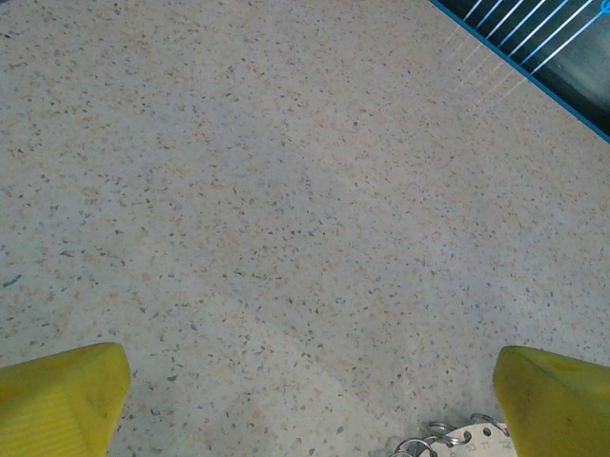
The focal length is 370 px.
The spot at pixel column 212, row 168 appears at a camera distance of 23.4 cm.
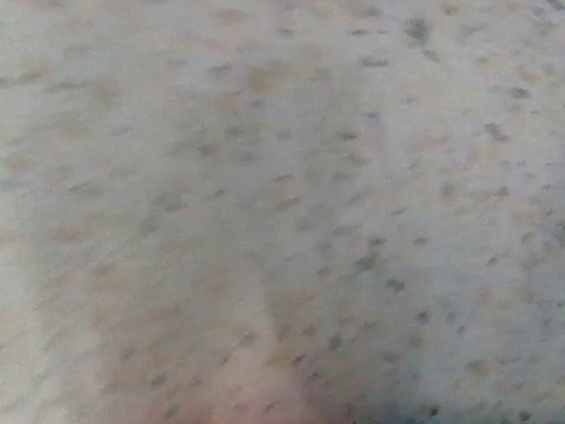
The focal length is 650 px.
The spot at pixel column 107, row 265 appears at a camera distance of 10.8 cm.
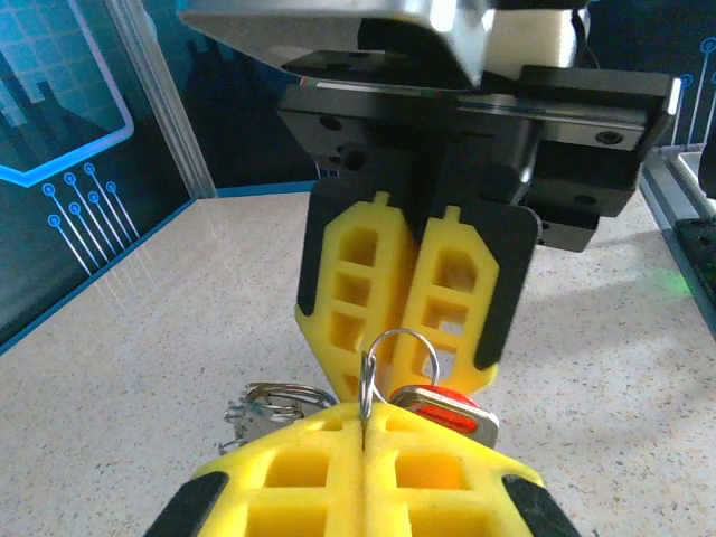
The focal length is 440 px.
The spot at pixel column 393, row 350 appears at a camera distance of 11.4 cm.
